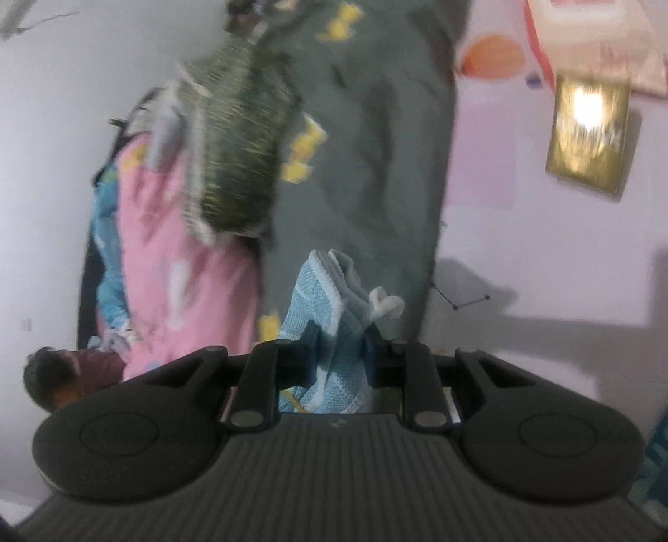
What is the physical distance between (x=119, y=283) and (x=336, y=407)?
1.288 m

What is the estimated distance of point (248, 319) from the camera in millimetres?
329

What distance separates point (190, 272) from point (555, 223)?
0.375m

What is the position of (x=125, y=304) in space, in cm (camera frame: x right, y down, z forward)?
(-84.5, 18.1, 101.1)

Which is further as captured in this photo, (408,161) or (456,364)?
(408,161)

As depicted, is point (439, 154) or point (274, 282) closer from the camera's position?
point (439, 154)

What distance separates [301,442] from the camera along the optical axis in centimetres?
5.1

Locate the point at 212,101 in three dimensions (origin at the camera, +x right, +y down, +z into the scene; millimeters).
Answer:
(-191, -236, 397)

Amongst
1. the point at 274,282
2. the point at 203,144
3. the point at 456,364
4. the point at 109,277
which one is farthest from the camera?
the point at 109,277

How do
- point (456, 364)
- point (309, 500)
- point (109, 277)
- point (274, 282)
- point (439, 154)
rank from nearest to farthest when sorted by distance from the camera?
1. point (309, 500)
2. point (456, 364)
3. point (439, 154)
4. point (274, 282)
5. point (109, 277)

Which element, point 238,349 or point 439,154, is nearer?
point 439,154

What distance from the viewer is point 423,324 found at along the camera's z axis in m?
0.208

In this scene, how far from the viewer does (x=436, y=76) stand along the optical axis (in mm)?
199

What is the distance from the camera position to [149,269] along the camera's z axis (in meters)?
0.457

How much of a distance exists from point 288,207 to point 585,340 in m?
0.250

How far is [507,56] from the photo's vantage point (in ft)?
0.608

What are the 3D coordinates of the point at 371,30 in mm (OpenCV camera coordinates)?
(28, -202, 221)

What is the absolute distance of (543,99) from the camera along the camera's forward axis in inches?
6.58

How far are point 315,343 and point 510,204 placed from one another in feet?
0.519

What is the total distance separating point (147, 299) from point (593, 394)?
59.2 centimetres

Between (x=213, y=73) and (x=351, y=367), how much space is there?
53.9cm

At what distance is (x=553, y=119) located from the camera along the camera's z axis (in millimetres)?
162

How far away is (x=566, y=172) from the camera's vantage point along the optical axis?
0.512 ft
